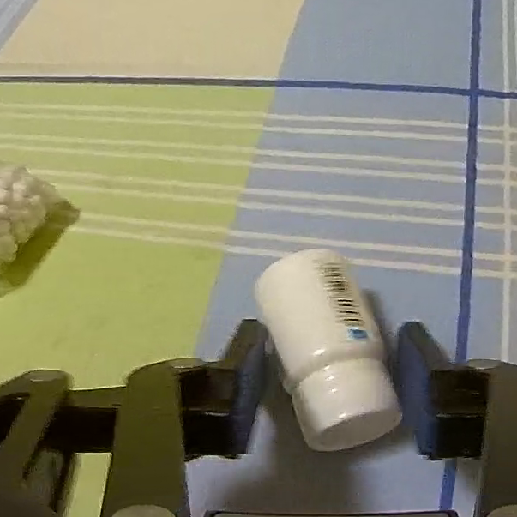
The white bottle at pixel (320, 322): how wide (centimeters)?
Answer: 2.2 centimeters.
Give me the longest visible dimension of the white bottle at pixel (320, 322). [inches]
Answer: 1.8 inches.
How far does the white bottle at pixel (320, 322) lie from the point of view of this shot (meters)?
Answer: 0.134 meters.
